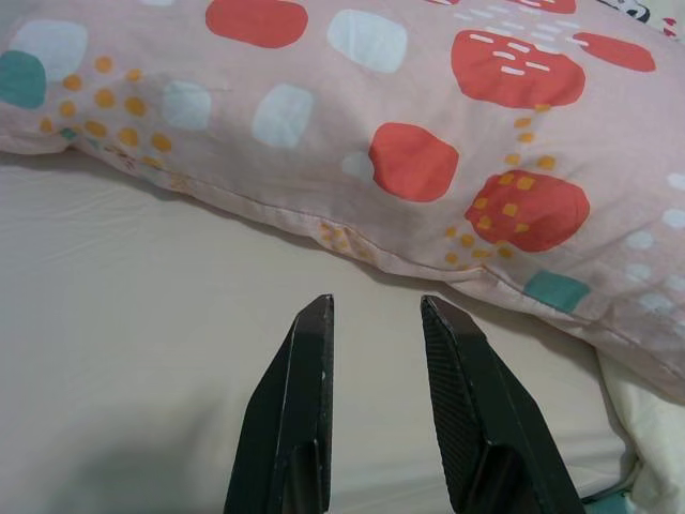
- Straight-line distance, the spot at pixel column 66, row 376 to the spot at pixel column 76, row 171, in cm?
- 18.7 cm
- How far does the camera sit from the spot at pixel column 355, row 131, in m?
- 0.280 m
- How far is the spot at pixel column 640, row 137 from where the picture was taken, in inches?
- 10.9 in
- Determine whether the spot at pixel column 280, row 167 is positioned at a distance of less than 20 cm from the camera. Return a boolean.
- False
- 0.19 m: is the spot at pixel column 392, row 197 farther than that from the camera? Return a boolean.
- True
